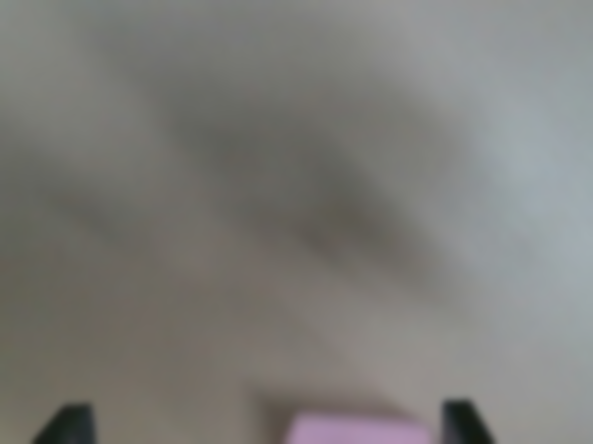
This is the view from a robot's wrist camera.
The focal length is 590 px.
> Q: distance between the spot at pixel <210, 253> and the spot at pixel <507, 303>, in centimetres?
13.2 cm
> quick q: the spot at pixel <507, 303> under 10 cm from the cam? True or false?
false
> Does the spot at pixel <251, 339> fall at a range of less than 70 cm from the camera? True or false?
true
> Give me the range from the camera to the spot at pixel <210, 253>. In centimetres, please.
27.2 cm
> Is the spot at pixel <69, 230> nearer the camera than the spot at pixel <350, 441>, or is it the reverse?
the spot at pixel <350, 441>
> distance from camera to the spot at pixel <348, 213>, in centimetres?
25.6 cm
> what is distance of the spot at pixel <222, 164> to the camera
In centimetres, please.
26.5 cm
